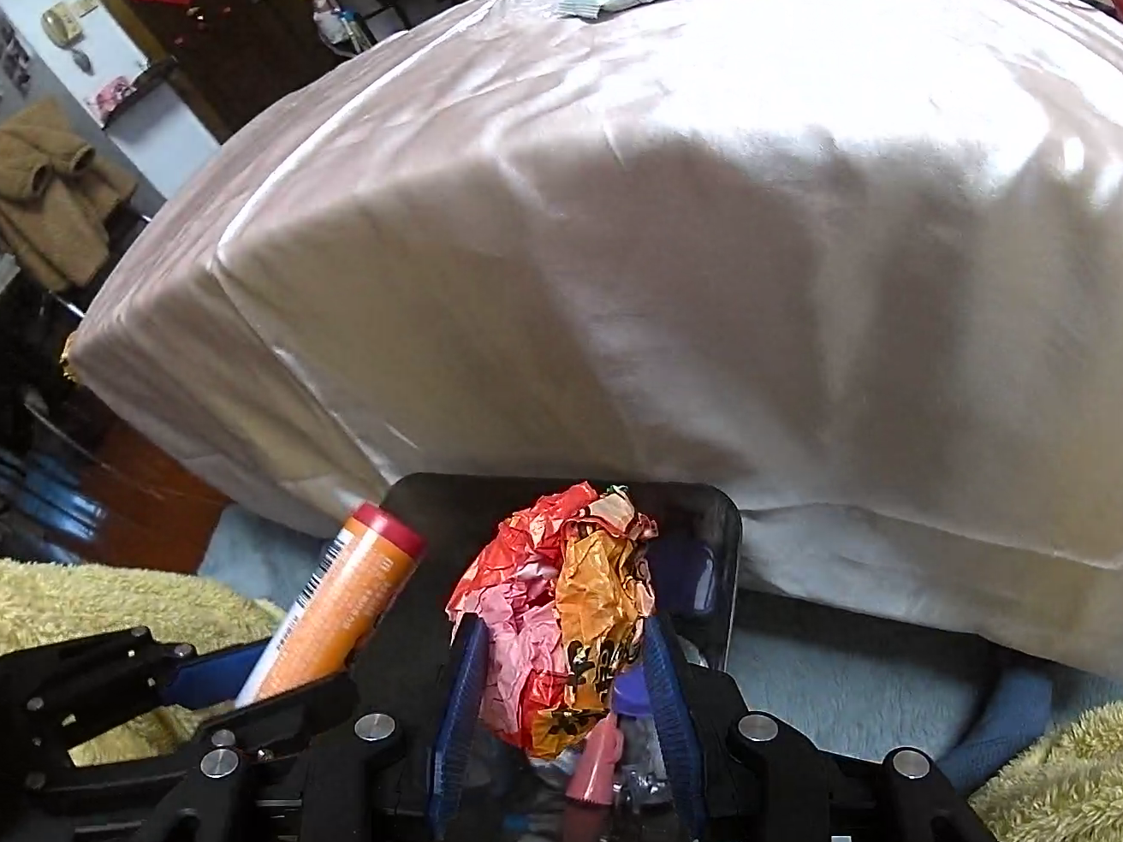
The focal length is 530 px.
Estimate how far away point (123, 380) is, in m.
0.324
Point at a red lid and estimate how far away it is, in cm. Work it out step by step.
Location: (366, 514)
Edges: (358, 507), (423, 551)
Size in the image = √((423 - 358)² + (551 - 507)²) = 78 px
Physical size ≈ 2.6 cm
Depth = focal length × physical size / size in the image = 530 × 2.6 / 78 = 17.7 cm
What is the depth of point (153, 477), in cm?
101.1
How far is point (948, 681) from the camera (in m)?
0.308
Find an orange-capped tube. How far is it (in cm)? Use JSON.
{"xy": [371, 560], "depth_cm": 15.6}
